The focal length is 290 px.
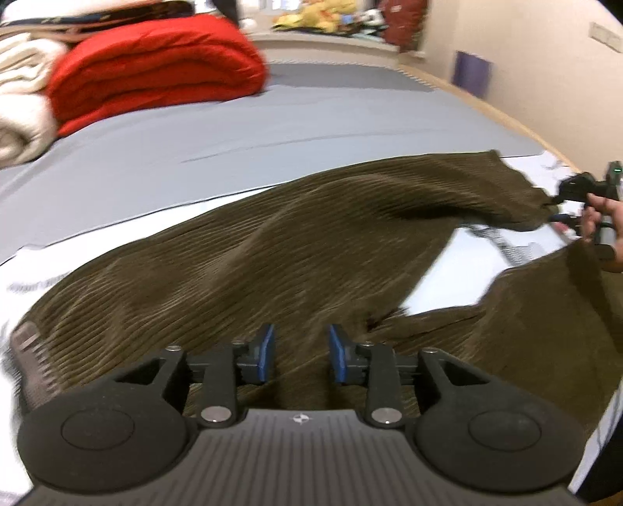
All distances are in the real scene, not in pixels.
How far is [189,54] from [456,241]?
2.081 ft

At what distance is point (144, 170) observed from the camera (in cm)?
39.0

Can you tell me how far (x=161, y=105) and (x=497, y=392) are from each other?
756 mm

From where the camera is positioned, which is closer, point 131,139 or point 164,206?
point 164,206

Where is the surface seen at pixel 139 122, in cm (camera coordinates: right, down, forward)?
(-36.5, -30.9, 51.9)

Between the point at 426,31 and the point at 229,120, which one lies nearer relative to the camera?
the point at 229,120

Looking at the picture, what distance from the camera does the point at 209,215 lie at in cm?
30.2

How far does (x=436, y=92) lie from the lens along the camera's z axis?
93.8 centimetres

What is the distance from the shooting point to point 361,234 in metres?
0.295

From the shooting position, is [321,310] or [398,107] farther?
[398,107]

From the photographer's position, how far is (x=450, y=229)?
333 millimetres

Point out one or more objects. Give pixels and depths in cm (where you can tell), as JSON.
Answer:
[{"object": "folded red blanket", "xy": [156, 66], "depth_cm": 47.4}, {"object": "cream blanket", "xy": [20, 98]}]

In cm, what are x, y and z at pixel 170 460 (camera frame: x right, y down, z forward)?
(-2.6, 3.9, 4.3)

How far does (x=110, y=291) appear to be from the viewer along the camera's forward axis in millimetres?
218

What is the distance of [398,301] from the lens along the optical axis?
0.835 ft

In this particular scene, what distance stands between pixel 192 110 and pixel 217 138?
0.190 metres

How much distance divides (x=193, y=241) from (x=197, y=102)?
511 millimetres

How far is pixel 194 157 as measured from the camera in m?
0.420
